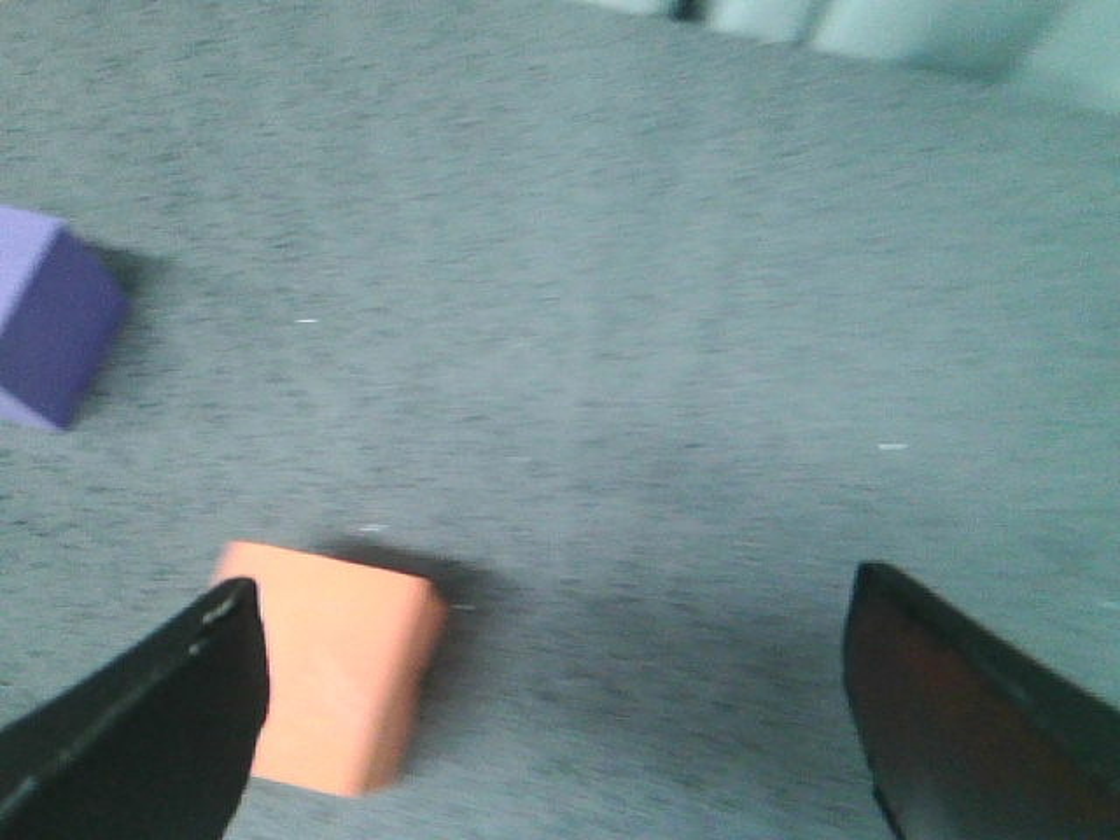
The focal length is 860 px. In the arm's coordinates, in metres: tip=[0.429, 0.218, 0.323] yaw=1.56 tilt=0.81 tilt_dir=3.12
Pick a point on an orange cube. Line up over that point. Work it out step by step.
Orange cube: pixel (352, 630)
Spot straight below the gripper: (574, 750)
Error right in the image ~ -0.064 m
Error up in the image ~ 0.029 m
Image right, in the arm's axes = (cos(yaw), sin(yaw)) = (cos(1.56), sin(1.56)) = (0.011, 1.000)
Image up, in the arm's axes = (-sin(yaw), cos(yaw)) = (-1.000, 0.011)
Move = error right * image right + error up * image up = -0.064 * (0.011, 1.000) + 0.029 * (-1.000, 0.011) = (-0.030, -0.064) m
Goal = tip + move = (0.429, 0.218) + (-0.030, -0.064) = (0.399, 0.154) m
Distance to move = sqrt((-0.030)**2 + (-0.064)**2) = 0.071 m
Lined up to begin with (within 0.02 m)? 0.071 >= 0.02, so no
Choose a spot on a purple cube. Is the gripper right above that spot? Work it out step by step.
Purple cube: pixel (63, 307)
Spot straight below the gripper: (574, 750)
Error right in the image ~ -0.180 m
Error up in the image ~ 0.148 m
Image right, in the arm's axes = (cos(yaw), sin(yaw)) = (cos(1.56), sin(1.56)) = (0.011, 1.000)
Image up, in the arm's axes = (-sin(yaw), cos(yaw)) = (-1.000, 0.011)
Move = error right * image right + error up * image up = -0.180 * (0.011, 1.000) + 0.148 * (-1.000, 0.011) = (-0.150, -0.178) m
Goal = tip + move = (0.429, 0.218) + (-0.150, -0.178) = (0.279, 0.040) m
Distance to move = sqrt((-0.150)**2 + (-0.178)**2) = 0.233 m
Lined up (within 0.02 m)? 0.233 >= 0.02, so no
